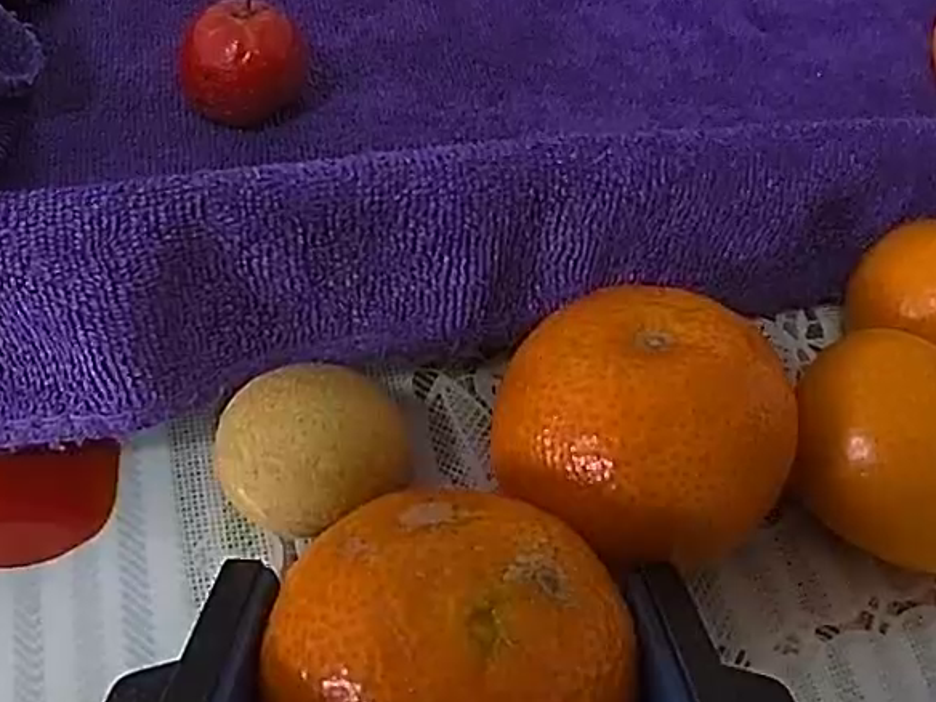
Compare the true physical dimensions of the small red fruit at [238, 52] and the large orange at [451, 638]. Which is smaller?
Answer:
The small red fruit.
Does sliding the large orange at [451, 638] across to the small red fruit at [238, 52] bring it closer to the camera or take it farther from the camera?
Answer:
Farther.
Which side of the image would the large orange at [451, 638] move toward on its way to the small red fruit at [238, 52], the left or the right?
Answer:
Left.
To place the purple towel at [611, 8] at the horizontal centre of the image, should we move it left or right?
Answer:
Left.
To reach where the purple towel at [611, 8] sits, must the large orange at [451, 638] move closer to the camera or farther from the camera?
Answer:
Farther.
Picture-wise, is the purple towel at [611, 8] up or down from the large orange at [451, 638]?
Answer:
Up.
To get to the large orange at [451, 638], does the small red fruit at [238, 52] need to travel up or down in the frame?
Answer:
Down.
